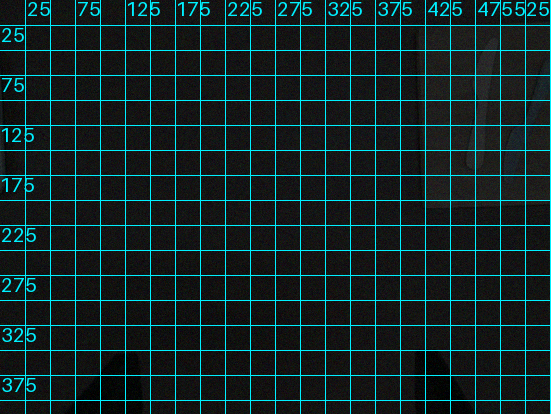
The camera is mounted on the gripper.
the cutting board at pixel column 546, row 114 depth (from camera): 58.1 centimeters
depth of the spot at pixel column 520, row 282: 60.6 centimeters
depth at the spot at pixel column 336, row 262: 62.7 centimeters
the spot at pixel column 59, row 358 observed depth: 66.9 centimeters
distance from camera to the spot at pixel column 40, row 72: 65.2 centimeters
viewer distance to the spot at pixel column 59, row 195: 65.8 centimeters
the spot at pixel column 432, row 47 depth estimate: 59.0 centimeters
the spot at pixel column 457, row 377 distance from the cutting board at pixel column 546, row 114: 37.0 centimeters
